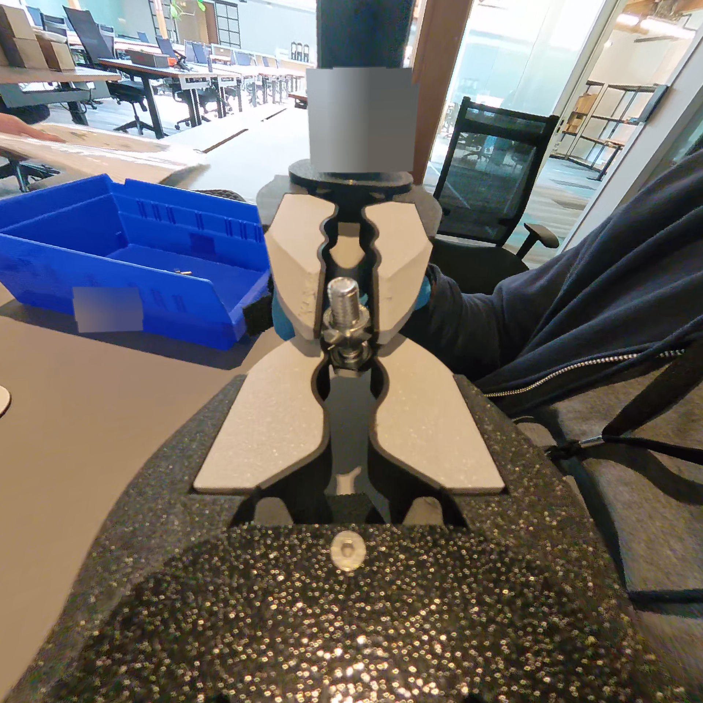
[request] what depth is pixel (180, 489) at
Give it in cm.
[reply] Roughly 6.2 cm from the viewpoint.
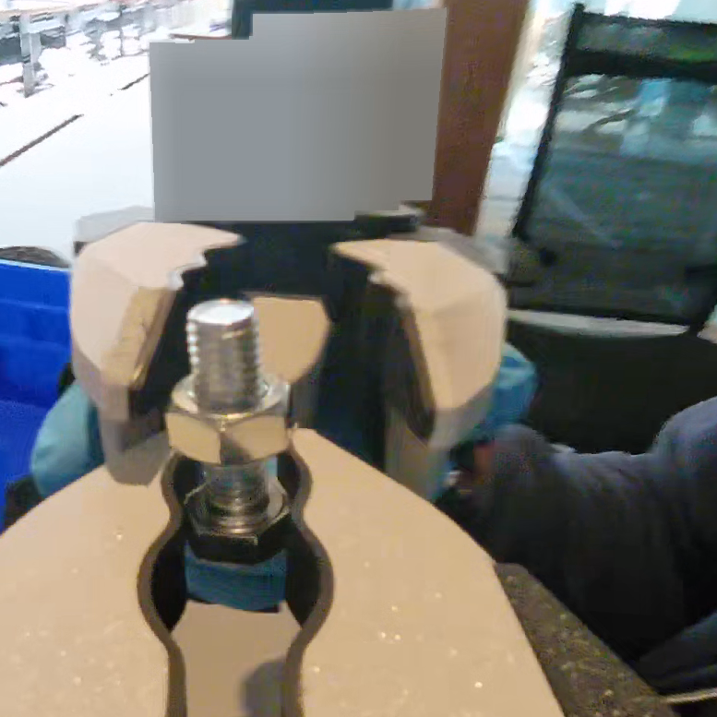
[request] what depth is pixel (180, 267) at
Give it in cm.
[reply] Roughly 13.7 cm from the viewpoint.
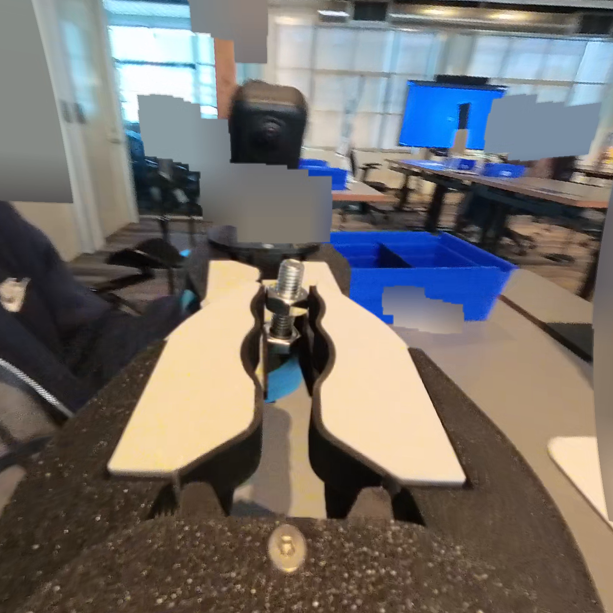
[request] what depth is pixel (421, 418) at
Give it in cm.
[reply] Roughly 7.7 cm from the viewpoint.
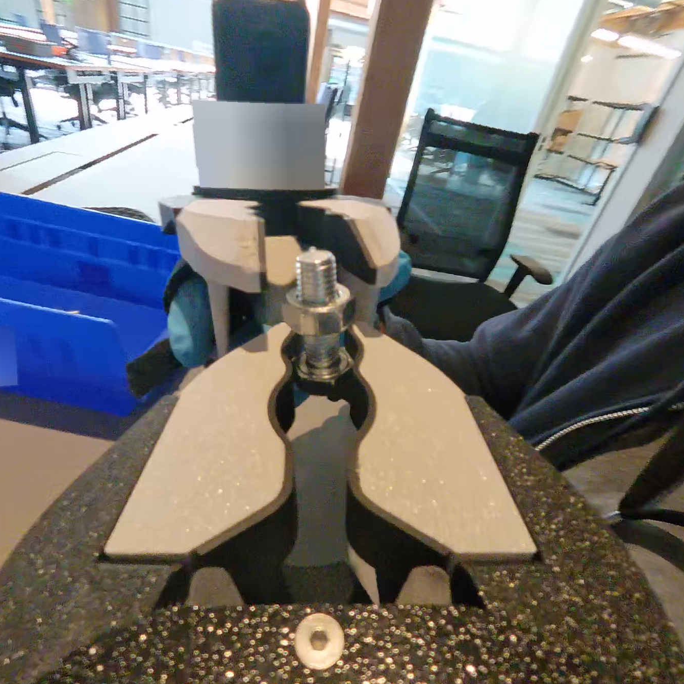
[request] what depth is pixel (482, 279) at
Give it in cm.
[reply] Roughly 178.3 cm from the viewpoint.
